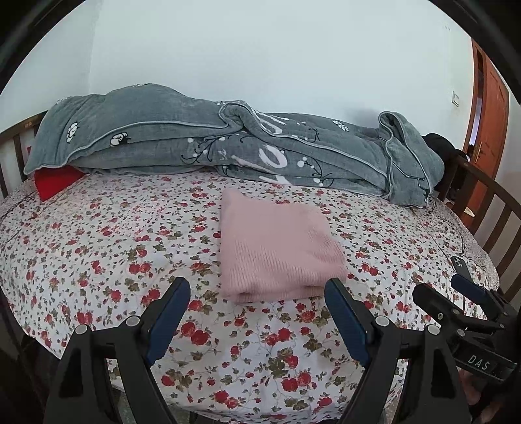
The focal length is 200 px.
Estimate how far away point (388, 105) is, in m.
0.75
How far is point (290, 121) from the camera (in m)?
0.70
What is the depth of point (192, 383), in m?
0.19
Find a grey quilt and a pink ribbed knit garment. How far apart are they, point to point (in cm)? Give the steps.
Grey quilt: pixel (149, 128), depth ≈ 49.7 cm
Pink ribbed knit garment: pixel (279, 252), depth ≈ 29.2 cm
Gap in the image plane ≈ 49.7 cm
Depth gap = 49.7 - 29.2 = 20.5 cm
Distance = √(gap in the image plane² + depth gap²) = √(49.7² + 20.5²) = 53.8 cm
